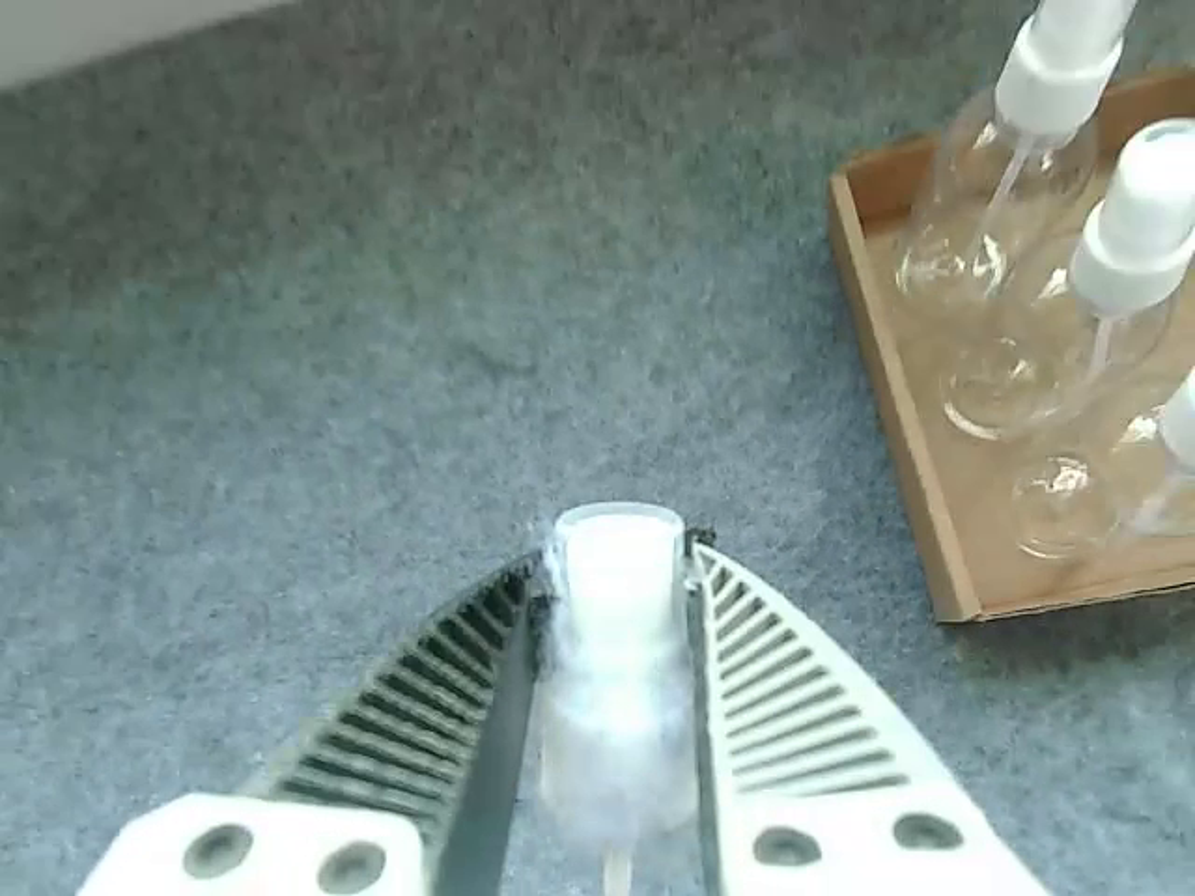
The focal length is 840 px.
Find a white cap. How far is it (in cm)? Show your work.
Position in the image: (1068, 47)
Endpoints: (1018, 39), (1110, 79)
Apparent size = √((1110 − 1018)² + (79 − 39)²) = 100 px
Actual size ≈ 2.3 cm
Distance = focal length × actual size ÷ apparent size = 840 × 2.3 ÷ 100 = 19.3 cm
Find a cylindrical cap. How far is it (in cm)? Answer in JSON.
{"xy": [1180, 409], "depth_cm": 19.9}
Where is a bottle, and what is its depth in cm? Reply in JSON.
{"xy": [1018, 154], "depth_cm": 22.2}
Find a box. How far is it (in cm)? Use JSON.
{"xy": [956, 476], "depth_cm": 29.7}
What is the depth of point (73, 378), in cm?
37.6
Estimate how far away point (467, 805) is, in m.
0.090
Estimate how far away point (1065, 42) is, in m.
0.182
